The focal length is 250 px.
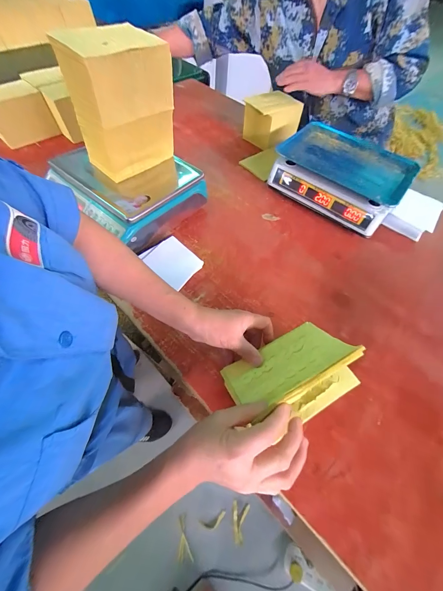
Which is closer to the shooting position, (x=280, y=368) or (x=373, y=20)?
(x=280, y=368)

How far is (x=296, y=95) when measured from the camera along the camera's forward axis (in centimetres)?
79.2

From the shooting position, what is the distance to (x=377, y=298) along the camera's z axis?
544 mm

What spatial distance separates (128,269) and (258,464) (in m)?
0.283

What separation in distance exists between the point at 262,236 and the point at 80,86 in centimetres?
45.0

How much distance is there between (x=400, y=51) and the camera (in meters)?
0.667

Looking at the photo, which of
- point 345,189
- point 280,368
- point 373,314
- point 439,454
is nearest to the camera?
point 280,368

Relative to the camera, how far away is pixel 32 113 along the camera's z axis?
0.750 meters

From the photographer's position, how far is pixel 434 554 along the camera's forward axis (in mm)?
315

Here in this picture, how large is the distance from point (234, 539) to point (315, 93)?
1642mm

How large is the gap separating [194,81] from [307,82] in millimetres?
559

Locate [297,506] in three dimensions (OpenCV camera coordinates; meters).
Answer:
(0.106, 0.295, 0.344)

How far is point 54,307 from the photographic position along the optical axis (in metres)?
0.227

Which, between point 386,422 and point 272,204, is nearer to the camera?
point 386,422

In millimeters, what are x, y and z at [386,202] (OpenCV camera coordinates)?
(387, -220, 579)

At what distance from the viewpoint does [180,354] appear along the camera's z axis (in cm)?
45.3

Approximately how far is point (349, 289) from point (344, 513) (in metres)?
0.402

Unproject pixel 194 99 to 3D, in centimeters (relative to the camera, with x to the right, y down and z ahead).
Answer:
(-10.4, -76.1, 95.6)

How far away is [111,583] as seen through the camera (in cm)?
106.4

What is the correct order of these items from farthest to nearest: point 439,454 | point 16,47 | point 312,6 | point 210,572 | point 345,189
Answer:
point 16,47 → point 210,572 → point 312,6 → point 345,189 → point 439,454

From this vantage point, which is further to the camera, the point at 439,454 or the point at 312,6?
the point at 312,6

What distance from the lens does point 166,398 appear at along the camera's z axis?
1.274 metres

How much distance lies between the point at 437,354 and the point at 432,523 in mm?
279
